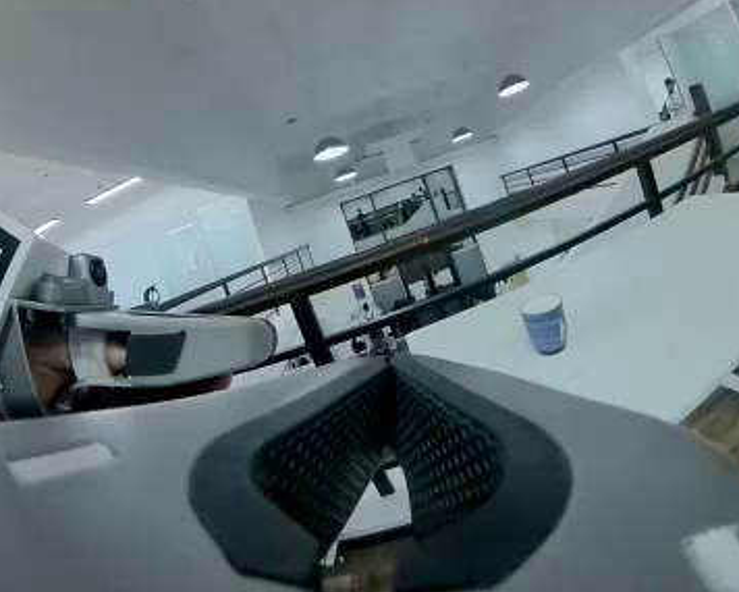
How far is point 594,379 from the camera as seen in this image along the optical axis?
0.44 m

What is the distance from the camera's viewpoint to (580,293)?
0.69 m

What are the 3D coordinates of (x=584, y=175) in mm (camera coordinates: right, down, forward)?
(774, -393, 916)

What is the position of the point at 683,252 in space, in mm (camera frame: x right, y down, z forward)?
(779, -54, 572)

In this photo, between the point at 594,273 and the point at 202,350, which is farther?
the point at 594,273

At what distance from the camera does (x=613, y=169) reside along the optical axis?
0.91m

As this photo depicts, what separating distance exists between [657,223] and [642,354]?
70.5 cm

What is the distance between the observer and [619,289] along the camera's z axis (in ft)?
1.99

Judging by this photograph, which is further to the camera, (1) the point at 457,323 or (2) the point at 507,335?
(1) the point at 457,323

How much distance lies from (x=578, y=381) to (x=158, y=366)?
0.54 m

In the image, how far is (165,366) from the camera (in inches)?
5.65

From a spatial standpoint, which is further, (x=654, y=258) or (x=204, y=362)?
(x=654, y=258)

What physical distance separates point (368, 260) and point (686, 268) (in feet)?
2.76

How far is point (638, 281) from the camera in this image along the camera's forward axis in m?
0.59

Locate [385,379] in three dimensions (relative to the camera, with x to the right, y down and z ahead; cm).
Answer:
(0.5, 2.8, 11.0)

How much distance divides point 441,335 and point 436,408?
0.74 meters

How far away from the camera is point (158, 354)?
0.462 feet

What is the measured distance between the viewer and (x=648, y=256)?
656 mm

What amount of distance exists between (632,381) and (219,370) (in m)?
0.52

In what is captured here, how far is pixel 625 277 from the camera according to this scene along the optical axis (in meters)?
0.64

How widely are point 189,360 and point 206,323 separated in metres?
0.02
